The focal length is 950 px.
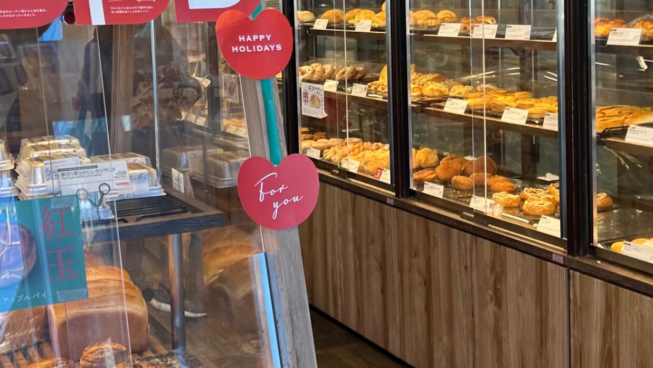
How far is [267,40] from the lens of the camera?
196cm

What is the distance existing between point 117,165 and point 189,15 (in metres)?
0.34

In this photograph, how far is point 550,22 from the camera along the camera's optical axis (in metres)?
3.55

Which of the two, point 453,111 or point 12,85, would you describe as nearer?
point 12,85

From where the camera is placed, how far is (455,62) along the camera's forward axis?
418cm

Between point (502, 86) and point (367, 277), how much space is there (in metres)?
1.27

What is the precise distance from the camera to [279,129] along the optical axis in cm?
205

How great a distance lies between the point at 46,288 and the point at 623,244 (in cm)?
209

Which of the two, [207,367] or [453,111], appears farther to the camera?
[453,111]

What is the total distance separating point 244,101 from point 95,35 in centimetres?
35

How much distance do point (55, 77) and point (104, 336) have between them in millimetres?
521

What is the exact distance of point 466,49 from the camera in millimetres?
4089

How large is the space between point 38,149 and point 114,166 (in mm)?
153

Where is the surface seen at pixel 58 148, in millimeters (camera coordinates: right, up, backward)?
(-532, 69, -1865)

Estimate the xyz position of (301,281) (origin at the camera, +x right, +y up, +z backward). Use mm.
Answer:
(-53, -203, -2024)

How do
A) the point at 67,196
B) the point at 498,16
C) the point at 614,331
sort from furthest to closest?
the point at 498,16, the point at 614,331, the point at 67,196

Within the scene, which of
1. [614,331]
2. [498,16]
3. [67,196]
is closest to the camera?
[67,196]

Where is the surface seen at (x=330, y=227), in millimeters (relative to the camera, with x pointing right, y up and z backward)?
(20, -220, -4982)

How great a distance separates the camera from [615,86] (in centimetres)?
330

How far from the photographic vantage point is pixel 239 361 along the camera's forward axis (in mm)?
2018

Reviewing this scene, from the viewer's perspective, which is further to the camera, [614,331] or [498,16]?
[498,16]

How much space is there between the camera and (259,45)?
1952mm

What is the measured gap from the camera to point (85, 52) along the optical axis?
1.92 metres
